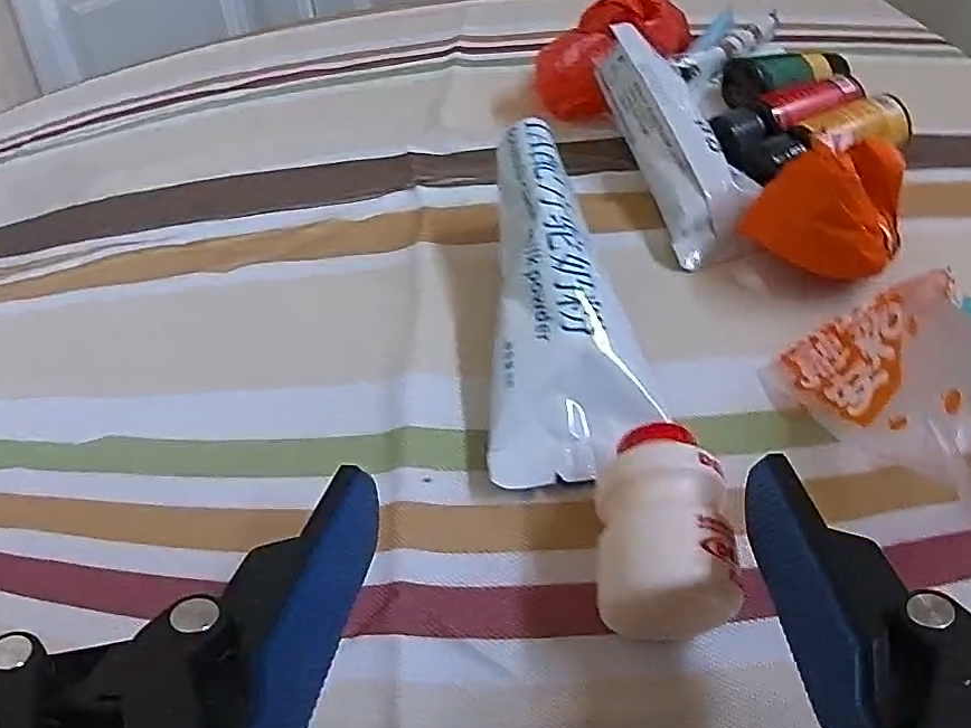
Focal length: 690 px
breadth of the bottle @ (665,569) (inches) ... 0.9
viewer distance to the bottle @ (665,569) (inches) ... 4.1
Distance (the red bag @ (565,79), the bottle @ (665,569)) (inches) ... 8.1
